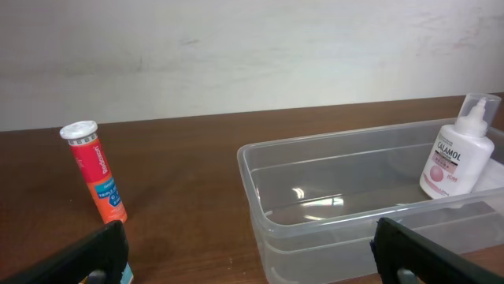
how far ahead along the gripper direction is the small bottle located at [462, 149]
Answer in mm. Roughly 199 mm.
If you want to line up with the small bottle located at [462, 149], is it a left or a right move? Looks like right.
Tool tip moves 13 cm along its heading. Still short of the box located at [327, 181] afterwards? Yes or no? Yes
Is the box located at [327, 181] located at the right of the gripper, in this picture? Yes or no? Yes
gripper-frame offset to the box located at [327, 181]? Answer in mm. Move 100 mm right, 127 mm down and 216 mm forward.
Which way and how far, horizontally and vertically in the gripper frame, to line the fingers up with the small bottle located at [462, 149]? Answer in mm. Move 251 mm right and 69 mm down.
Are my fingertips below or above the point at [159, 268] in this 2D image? In the 2D image, the fingertips are above the point at [159, 268].
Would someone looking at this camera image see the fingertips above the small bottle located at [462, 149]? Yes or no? No.
